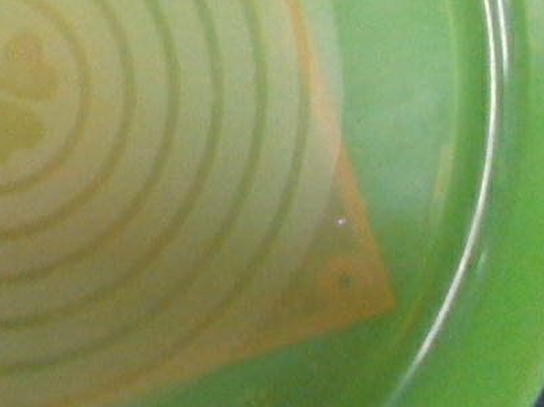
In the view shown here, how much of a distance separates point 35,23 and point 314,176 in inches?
1.98

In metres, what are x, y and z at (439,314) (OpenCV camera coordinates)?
(0.026, 0.018, 0.130)

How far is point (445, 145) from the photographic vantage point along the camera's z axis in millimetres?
134

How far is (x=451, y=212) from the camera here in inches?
5.22

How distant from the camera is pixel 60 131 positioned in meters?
0.130

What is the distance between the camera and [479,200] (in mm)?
131

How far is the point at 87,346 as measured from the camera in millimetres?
131

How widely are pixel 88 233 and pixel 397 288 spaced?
0.050 meters

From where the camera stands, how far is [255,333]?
0.435 ft

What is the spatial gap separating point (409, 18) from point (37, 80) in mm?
60

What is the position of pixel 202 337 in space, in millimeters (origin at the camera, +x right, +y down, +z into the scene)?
(-11, 22, 132)

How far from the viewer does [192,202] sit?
0.430ft

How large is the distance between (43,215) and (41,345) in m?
0.021

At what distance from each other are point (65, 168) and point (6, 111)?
0.042ft

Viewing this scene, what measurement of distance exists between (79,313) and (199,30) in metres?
0.049

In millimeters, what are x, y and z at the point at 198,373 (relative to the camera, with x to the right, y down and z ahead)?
(-12, 28, 132)

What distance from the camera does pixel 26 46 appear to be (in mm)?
130

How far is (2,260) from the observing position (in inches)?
5.09
